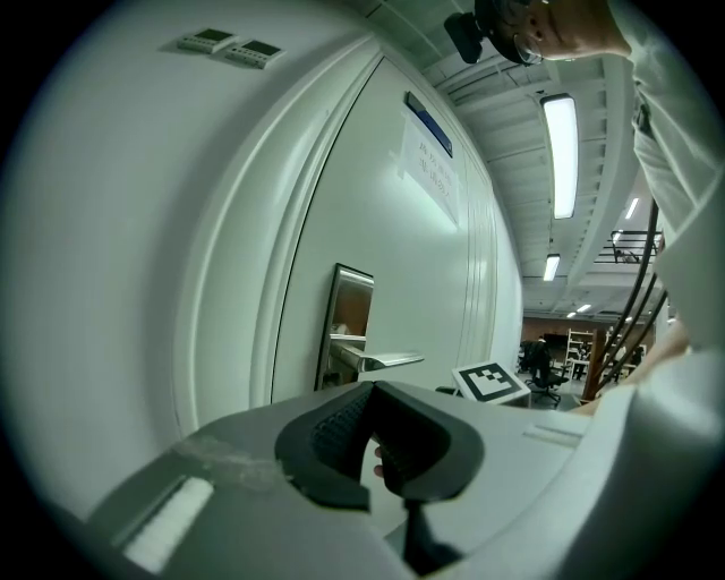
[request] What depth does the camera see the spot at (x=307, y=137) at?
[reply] ~7.5 inches
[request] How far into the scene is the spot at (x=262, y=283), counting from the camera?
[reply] ~6.8 inches
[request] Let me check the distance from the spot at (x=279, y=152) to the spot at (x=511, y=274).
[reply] ~78.4 inches
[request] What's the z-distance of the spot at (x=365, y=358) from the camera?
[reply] ~8.8 inches
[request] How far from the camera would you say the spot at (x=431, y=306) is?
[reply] ~15.9 inches
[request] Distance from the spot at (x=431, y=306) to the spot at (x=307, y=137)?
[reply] ~16.3 inches
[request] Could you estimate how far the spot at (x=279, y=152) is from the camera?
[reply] ~6.5 inches
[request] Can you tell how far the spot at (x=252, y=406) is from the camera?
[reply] ~6.3 inches
